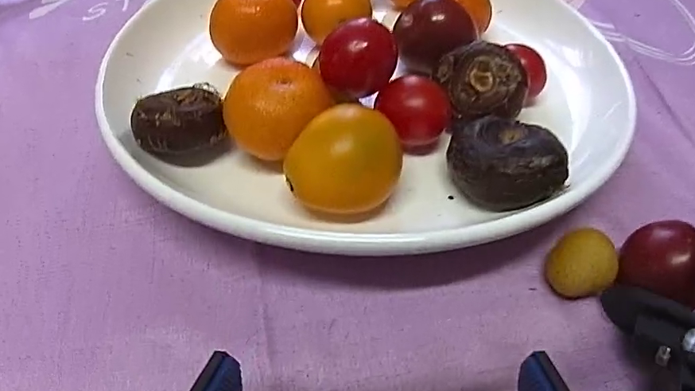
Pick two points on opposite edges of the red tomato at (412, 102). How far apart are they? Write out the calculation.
Real size ≈ 2.9 cm
Endpoints: (395, 79), (439, 137)
Apparent size = √((439 − 395)² + (137 − 79)²) = 73 px
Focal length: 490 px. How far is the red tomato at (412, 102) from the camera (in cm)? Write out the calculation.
Distance from the camera = focal length × real size / apparent size = 490 × 2.9 / 73 = 19.5 cm
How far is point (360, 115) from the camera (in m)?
0.161
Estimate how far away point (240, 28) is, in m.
0.214
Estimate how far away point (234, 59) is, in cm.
22.7
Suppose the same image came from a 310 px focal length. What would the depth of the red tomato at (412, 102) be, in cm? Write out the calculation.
Distance from the camera = focal length × real size / apparent size = 310 × 2.9 / 73 = 12.3 cm
